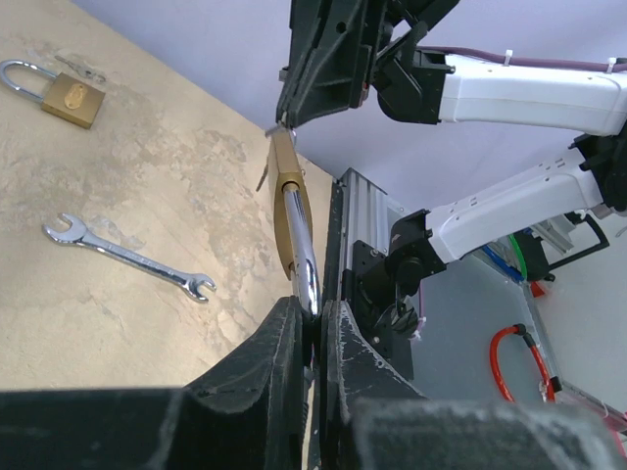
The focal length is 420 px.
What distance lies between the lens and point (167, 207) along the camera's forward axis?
1.690 feet

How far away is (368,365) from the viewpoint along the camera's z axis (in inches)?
3.28

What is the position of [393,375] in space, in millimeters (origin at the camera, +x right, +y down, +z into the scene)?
(15, 27, 79)

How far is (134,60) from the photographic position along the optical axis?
0.64 meters

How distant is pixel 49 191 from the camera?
1.430ft

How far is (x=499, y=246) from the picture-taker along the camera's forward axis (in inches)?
42.97

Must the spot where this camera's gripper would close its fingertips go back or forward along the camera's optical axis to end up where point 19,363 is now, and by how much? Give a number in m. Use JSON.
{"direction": "forward", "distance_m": 0.187}

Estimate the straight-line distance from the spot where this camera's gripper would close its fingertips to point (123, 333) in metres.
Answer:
0.31

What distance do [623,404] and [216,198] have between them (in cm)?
261.0

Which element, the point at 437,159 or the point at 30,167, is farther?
the point at 437,159

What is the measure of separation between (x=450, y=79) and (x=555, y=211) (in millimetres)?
209

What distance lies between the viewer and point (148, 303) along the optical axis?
428mm

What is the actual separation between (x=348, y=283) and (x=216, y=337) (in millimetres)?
237

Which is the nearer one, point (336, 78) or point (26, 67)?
point (336, 78)

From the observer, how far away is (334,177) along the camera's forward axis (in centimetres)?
82.2

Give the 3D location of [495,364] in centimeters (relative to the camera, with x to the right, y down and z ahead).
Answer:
(32.2, 23.0, 72.7)

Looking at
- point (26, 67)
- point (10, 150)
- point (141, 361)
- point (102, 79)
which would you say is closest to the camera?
point (141, 361)

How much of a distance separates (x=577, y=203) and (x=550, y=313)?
2.72 m

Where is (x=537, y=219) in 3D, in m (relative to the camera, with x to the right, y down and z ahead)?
(0.263, -0.018, 0.481)

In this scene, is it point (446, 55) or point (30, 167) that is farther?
point (30, 167)

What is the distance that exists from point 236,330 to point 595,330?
2.76m

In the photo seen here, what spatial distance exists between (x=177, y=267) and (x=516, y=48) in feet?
1.99

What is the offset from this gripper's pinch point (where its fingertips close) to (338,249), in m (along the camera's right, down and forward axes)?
(0.039, -0.002, 0.528)

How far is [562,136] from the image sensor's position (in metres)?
0.77

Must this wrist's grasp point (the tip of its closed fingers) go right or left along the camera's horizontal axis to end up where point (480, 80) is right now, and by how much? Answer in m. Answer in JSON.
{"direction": "right", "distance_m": 0.154}

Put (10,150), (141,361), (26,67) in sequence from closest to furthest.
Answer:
1. (141,361)
2. (10,150)
3. (26,67)

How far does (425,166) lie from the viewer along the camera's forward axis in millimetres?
836
